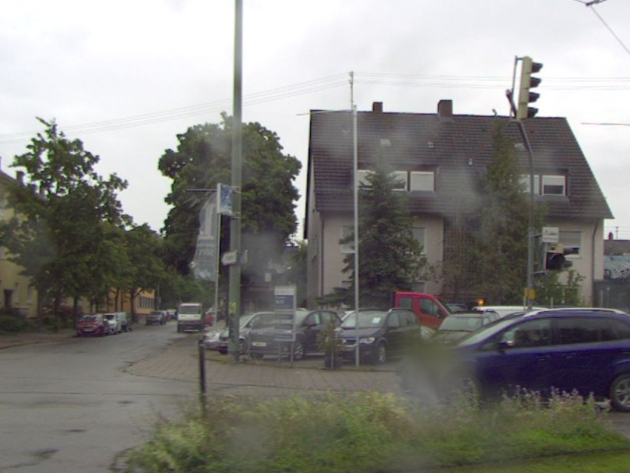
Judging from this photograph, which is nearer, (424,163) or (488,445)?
(488,445)

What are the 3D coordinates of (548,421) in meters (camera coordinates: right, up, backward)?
(2.80, -2.13, -8.74)

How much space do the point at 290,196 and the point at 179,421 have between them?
1199 inches

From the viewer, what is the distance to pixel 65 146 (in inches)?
1719

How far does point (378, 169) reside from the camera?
117ft

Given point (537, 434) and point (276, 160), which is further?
point (276, 160)

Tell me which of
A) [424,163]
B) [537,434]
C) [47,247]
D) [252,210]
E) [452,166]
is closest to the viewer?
[537,434]

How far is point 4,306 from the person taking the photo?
146 feet

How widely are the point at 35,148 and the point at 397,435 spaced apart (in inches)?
1705

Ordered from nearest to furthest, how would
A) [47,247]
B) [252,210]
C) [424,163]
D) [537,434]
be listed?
[537,434]
[252,210]
[424,163]
[47,247]

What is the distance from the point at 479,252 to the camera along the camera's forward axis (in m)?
37.6

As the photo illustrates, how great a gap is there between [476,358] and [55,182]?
3922 cm

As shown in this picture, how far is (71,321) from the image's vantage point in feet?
179

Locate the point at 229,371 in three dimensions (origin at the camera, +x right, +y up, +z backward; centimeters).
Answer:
(-209, -318, -1796)

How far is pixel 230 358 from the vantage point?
69.8ft

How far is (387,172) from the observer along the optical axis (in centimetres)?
3571

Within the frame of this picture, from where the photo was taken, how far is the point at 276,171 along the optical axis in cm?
3783

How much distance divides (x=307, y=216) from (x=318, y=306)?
986 cm

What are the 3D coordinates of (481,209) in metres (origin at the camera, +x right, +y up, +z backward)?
(8.58, 1.31, -38.62)

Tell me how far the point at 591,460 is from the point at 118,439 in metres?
5.01

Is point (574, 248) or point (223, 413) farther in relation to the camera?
point (574, 248)

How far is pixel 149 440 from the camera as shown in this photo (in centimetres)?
704

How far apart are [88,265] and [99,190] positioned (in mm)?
13043
